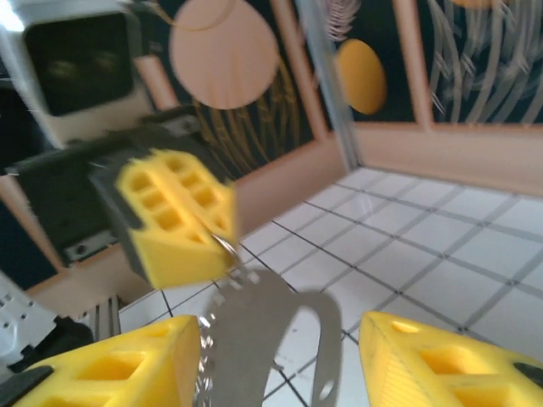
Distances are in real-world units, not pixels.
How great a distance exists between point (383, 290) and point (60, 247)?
0.443 meters

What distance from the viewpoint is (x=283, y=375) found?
433mm

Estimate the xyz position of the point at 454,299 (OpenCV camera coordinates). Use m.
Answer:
(0.243, 0.123, 0.441)

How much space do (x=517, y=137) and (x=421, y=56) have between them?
235 millimetres

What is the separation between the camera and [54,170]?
14.8 centimetres

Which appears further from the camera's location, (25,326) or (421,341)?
(25,326)

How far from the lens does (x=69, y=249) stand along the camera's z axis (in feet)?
0.570

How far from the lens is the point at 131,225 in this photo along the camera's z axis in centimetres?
13.3

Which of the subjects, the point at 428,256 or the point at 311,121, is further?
the point at 311,121

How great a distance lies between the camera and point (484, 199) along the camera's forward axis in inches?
23.74

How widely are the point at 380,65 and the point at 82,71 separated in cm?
74.7

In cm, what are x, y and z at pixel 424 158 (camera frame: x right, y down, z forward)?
(35.8, -11.2, 77.8)

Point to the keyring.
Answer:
[227,248]

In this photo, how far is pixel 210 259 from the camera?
13.5 centimetres

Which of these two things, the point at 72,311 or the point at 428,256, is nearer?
the point at 428,256

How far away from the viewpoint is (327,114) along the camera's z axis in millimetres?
932

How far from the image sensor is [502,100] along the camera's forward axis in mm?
566

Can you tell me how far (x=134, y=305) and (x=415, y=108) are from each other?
74.3 centimetres
